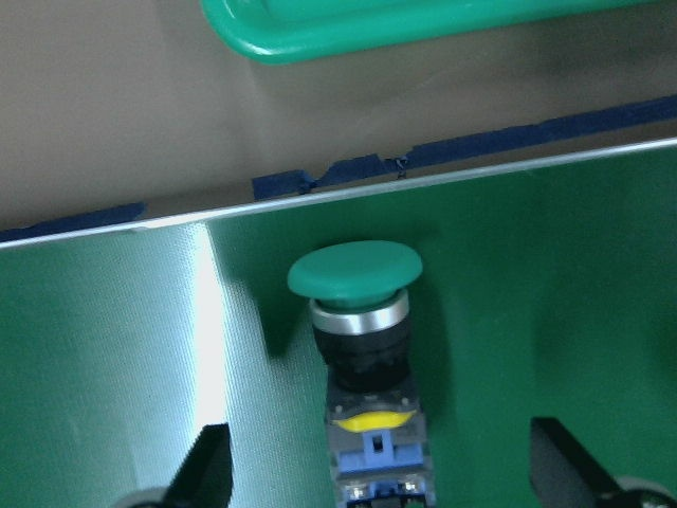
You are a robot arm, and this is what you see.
Seen from the hand camera, aiming at the green button located at x=355, y=274 calls for a shift up.
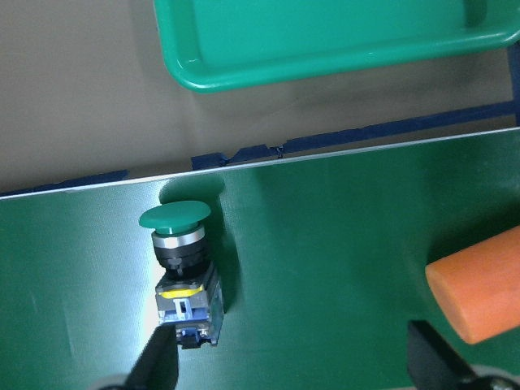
Seen from the hand camera, aiming at the green button calls for a shift up.
